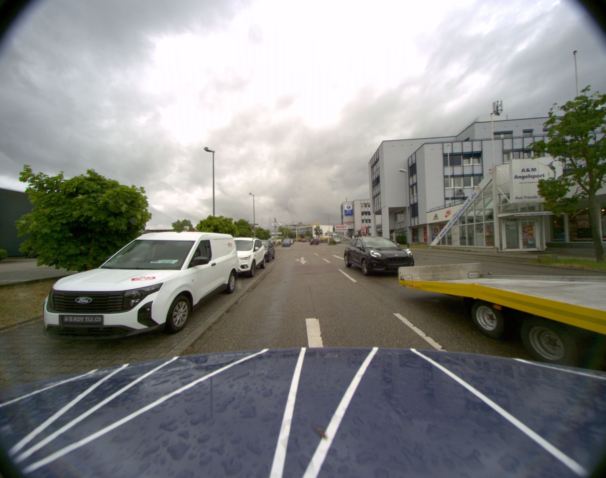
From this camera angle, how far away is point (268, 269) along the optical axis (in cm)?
1191

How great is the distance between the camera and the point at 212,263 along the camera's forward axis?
16.8ft

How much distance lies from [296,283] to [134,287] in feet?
17.5

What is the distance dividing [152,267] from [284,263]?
403 inches

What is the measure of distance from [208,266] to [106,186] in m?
3.98

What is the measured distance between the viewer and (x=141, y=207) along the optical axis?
243 inches

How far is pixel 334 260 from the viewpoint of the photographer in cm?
1484

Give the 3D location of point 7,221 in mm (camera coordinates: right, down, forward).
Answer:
(-24183, -1583, 17316)

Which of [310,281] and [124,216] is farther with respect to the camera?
[310,281]

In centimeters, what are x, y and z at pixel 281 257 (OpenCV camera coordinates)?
(-205, 147, 1895)

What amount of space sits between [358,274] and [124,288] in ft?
26.1

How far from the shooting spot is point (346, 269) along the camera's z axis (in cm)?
1089

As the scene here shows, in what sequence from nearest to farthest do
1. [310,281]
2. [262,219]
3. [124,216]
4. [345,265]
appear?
1. [124,216]
2. [310,281]
3. [345,265]
4. [262,219]

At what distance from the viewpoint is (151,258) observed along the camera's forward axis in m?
5.05

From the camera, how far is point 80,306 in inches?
111

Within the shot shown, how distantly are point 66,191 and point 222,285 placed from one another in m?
4.17

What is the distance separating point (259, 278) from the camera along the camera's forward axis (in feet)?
30.7

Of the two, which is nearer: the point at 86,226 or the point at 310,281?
the point at 86,226

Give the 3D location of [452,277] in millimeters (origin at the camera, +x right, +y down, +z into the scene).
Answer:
(3777, 922, 5404)

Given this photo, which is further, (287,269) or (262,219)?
(262,219)

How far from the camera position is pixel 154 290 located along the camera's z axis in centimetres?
326

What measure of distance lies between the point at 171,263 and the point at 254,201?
945 inches

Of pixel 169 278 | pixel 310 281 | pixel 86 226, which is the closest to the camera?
pixel 169 278
